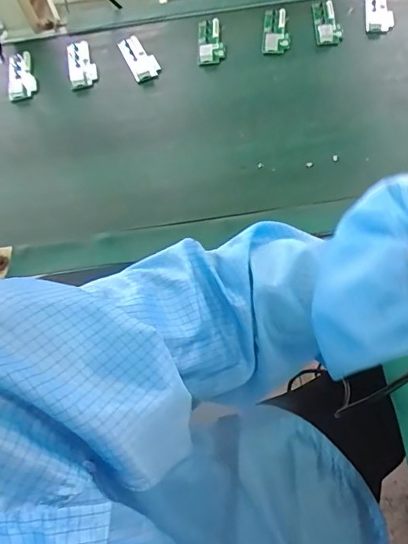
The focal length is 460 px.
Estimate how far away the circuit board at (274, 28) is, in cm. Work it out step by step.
Endpoints: (276, 9), (275, 54)
Physical size ≈ 6.6 cm
Size in pixels = √((276 − 275)² + (54 − 9)²) = 45 px
Depth = focal length × physical size / size in pixels = 460 × 6.6 / 45 = 67.5 cm
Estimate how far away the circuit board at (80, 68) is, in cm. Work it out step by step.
Endpoints: (76, 42), (86, 88)
Physical size ≈ 6.9 cm
Size in pixels = √((86 − 76)² + (88 − 42)²) = 47 px
Depth = focal length × physical size / size in pixels = 460 × 6.9 / 47 = 67.5 cm
